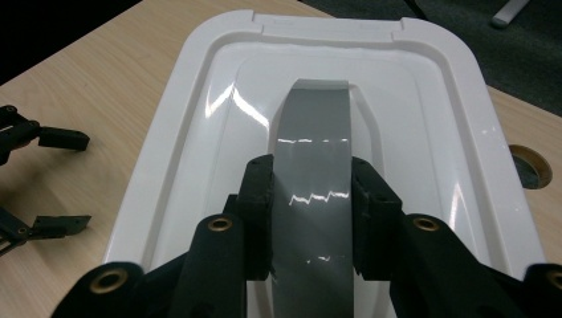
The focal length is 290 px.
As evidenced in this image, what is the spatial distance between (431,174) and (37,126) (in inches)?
13.51

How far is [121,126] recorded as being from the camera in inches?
12.99

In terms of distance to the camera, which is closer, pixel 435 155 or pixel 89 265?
pixel 435 155

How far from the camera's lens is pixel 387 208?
71 millimetres

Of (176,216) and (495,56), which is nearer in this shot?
(176,216)

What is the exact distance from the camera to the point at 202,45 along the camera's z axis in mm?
174

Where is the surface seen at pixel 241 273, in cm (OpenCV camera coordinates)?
(-0.7, 2.1, 5.3)

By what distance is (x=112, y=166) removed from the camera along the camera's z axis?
0.999ft

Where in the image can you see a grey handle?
(312, 129)

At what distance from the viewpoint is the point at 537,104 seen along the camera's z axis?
1102 millimetres

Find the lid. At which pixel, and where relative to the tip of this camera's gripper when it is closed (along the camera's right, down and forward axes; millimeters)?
(426, 126), offset (66, -23, 36)

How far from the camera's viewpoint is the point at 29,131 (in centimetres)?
27.4

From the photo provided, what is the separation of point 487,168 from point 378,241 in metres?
0.077

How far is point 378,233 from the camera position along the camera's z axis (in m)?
0.073

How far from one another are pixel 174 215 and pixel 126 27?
419 millimetres

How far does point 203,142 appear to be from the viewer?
140mm

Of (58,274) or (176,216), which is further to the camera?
(58,274)

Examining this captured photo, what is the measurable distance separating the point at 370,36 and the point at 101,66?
360 millimetres

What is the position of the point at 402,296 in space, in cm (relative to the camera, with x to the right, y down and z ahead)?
(2.9, 3.3, 6.8)
